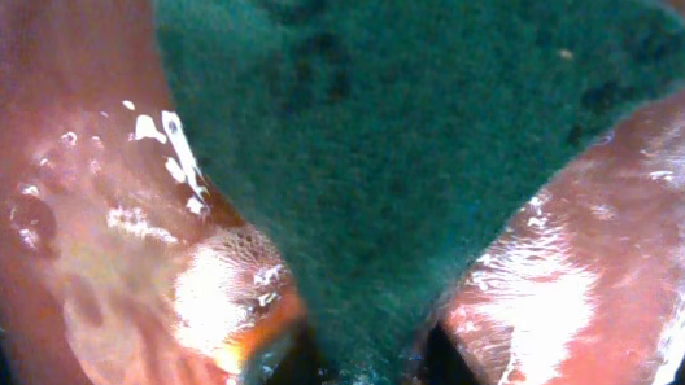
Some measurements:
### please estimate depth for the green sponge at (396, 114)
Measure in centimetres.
About 7.6 centimetres.

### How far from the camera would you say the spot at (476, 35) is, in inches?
2.7 inches.

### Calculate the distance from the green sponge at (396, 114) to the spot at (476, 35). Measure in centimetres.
It comes to 1.9 centimetres.

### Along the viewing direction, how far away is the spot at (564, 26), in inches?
Somewhere near 2.7 inches.

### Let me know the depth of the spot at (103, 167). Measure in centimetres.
Close to 8.6 centimetres.

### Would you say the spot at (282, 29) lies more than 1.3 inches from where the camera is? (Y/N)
Y.

